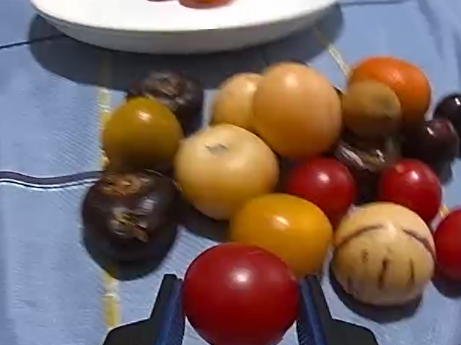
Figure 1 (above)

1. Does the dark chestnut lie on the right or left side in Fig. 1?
left
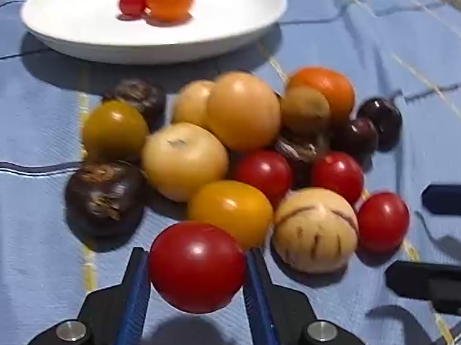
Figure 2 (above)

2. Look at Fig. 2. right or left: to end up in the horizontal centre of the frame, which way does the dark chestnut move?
right
